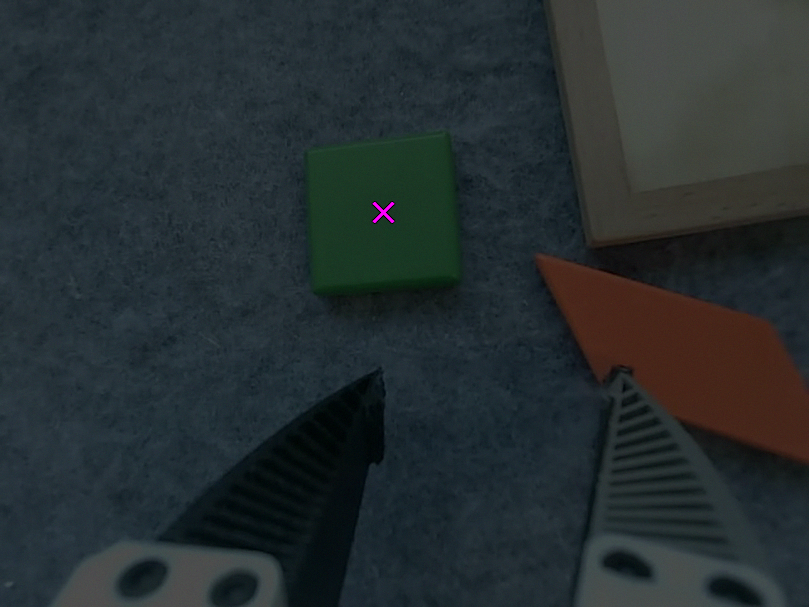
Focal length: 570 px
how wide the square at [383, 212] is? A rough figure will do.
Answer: 3 centimeters
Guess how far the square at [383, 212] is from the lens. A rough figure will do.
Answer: 13 centimeters
